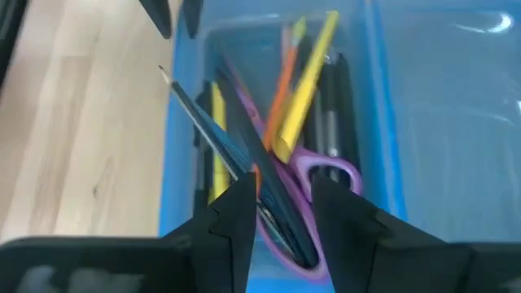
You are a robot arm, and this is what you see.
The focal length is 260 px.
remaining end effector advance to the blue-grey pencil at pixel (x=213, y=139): 62 mm
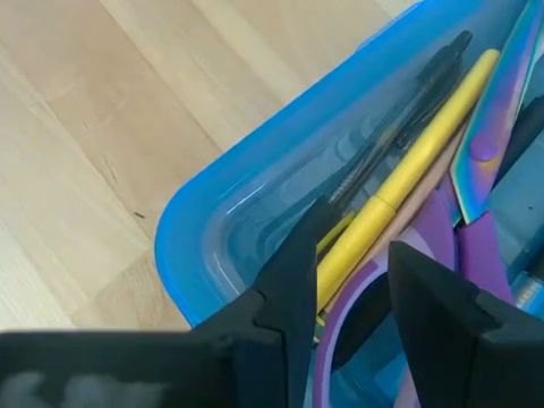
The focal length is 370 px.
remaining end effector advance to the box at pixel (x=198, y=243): 32 mm
